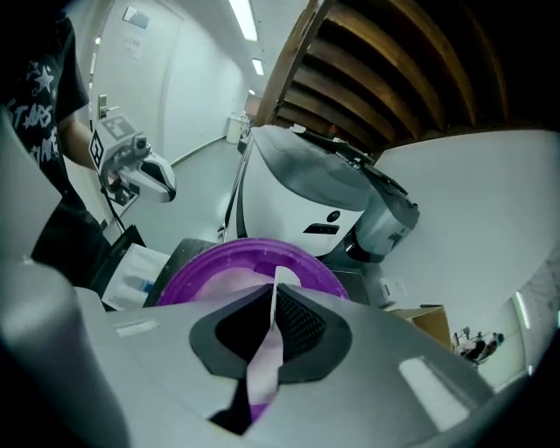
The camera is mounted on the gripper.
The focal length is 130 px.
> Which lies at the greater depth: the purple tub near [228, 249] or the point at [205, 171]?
The point at [205, 171]
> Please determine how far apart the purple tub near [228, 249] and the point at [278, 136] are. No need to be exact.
About 16 inches
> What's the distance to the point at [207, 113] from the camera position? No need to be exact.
About 83 inches
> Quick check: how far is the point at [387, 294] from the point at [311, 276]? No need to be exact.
About 33 inches
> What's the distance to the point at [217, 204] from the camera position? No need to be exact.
About 62 inches
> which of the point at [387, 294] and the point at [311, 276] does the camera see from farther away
The point at [387, 294]
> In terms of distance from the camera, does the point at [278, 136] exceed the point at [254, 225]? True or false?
False
